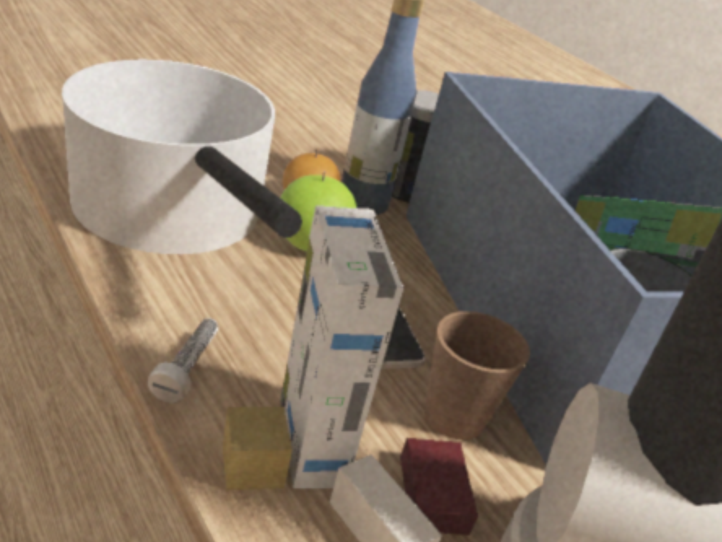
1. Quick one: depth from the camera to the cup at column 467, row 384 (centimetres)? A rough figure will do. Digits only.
55
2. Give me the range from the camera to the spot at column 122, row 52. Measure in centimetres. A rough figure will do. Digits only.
112
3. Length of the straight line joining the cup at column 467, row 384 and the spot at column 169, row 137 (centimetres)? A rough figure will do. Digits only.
48
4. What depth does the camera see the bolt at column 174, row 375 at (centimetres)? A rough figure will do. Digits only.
54
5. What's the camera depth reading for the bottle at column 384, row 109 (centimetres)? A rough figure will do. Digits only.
79
